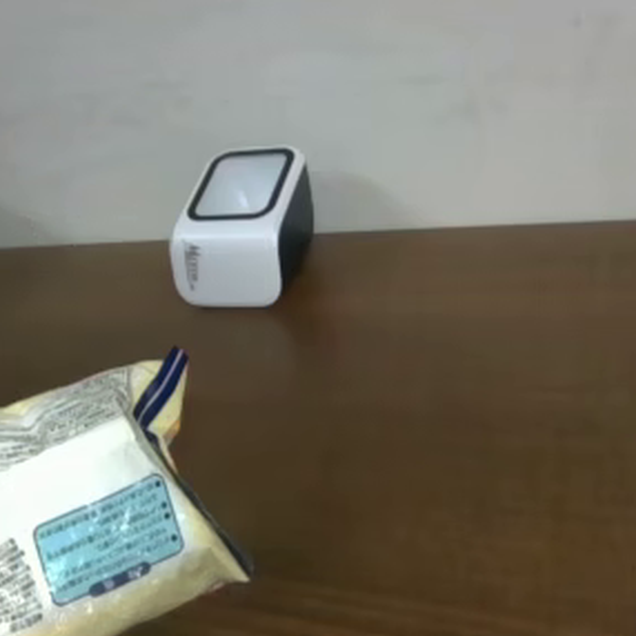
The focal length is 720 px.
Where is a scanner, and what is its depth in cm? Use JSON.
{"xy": [241, 232], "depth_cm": 53.9}
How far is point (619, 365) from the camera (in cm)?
42.5
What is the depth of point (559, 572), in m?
0.304
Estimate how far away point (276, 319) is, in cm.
54.4
